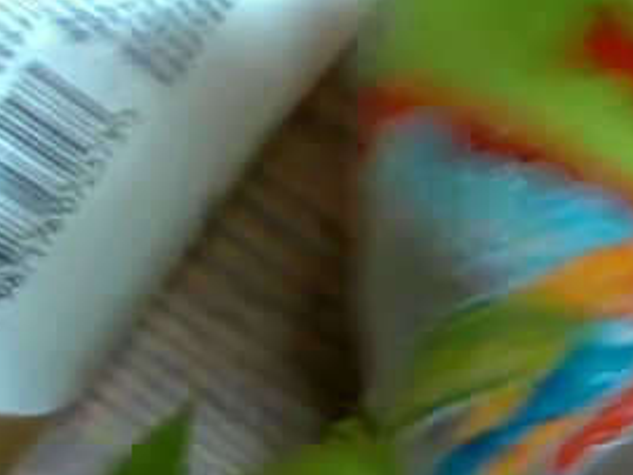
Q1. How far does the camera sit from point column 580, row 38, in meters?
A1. 0.125

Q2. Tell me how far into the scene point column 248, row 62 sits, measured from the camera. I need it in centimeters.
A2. 9.5

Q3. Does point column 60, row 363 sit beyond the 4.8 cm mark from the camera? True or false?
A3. True.

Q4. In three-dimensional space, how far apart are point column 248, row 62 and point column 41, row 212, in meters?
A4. 0.030

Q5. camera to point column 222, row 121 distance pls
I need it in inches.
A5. 3.8

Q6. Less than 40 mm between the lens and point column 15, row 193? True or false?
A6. False.

